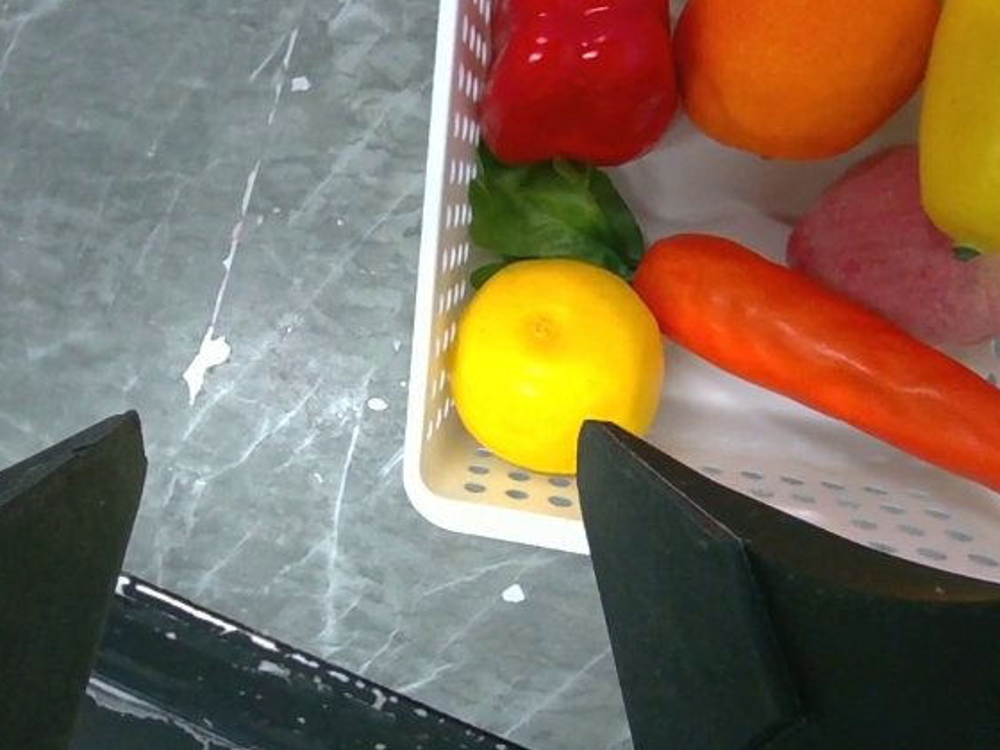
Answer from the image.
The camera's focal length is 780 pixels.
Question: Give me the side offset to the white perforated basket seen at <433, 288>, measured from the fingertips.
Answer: Right: 0.02 metres

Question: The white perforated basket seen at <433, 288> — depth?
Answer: Around 0.25 metres

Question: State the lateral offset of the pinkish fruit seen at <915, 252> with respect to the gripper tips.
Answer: Right: 0.17 metres

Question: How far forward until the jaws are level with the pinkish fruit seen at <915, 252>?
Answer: Around 0.09 metres

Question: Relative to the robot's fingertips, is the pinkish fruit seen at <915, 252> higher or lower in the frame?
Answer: Higher

